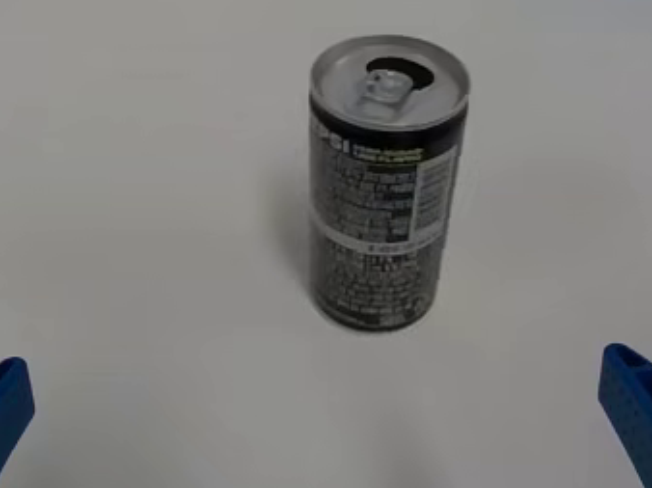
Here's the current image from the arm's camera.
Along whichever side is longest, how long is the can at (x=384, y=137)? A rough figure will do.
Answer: 11 cm
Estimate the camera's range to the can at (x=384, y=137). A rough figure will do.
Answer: 23 cm
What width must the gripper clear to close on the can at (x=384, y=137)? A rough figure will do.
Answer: 5 cm
